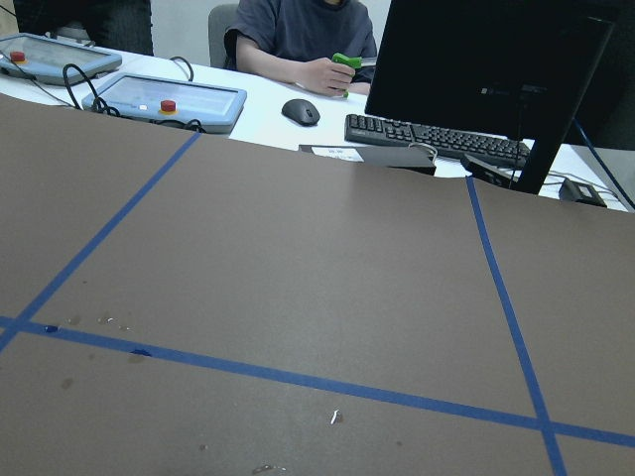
depth of the point at 292,54: 138 centimetres.
farther from viewpoint the point at 295,71 vs the point at 212,211: The point at 295,71.
depth order the point at 100,216 vs the point at 606,384 - farther: The point at 100,216.
the point at 212,211 to the point at 292,54 dist: 102 centimetres.
est. distance the point at 275,140 to the point at 606,384: 72 centimetres.
